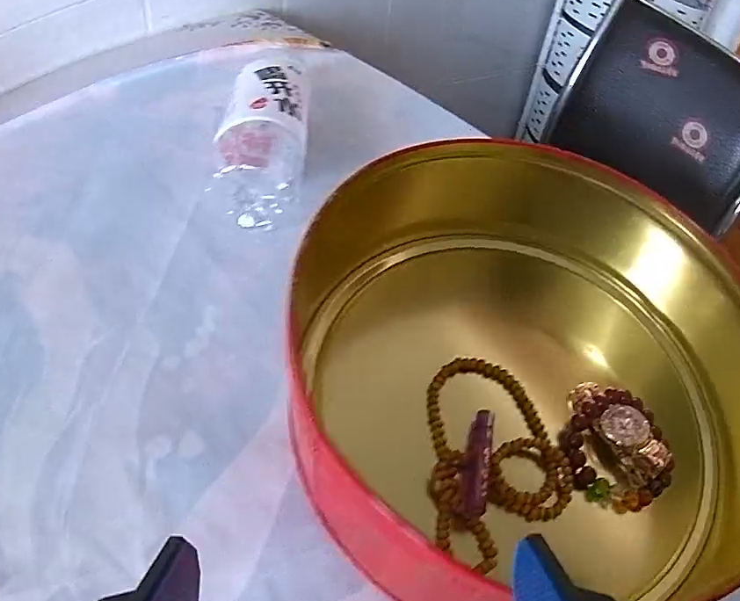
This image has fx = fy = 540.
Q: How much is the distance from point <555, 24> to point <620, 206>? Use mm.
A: approx. 936 mm
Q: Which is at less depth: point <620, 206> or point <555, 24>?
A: point <620, 206>
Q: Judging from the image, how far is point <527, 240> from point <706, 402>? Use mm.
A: approx. 163 mm
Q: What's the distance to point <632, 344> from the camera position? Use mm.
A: approx. 321 mm
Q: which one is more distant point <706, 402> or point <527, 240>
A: point <527, 240>
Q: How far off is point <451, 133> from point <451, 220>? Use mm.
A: approx. 150 mm
